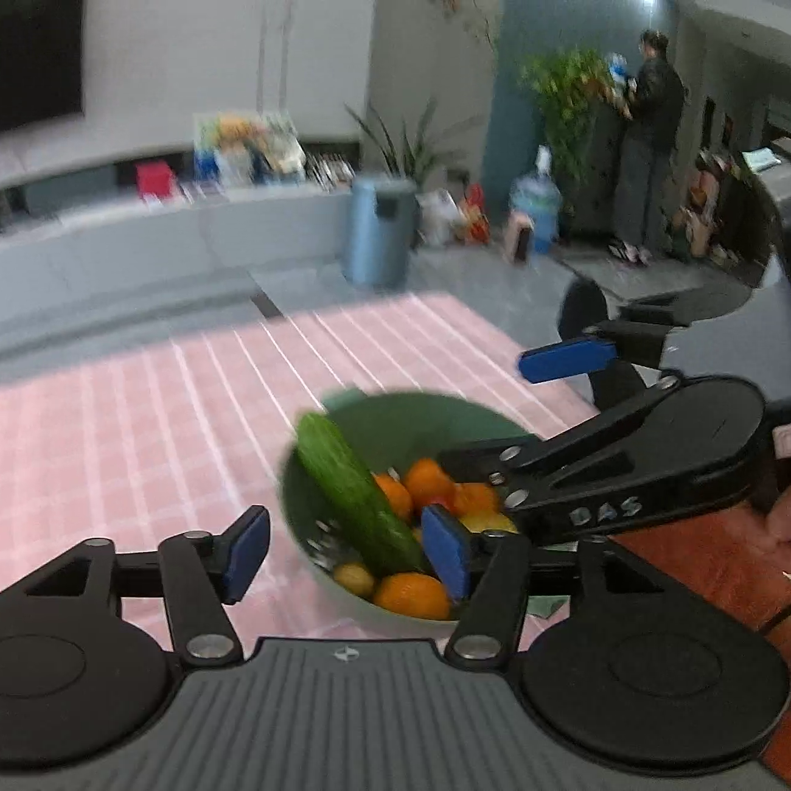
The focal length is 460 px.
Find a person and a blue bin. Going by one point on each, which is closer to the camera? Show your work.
Person: at (648, 122), depth: about 181.7 cm
Blue bin: at (380, 232), depth: about 148.1 cm
Depths: 148.1 < 181.7
Closer: blue bin
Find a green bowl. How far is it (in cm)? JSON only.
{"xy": [404, 420], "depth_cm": 35.7}
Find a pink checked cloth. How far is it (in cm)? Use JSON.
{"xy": [100, 439], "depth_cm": 39.3}
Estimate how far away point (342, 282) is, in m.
1.655
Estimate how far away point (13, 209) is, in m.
1.290
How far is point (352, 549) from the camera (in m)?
0.327
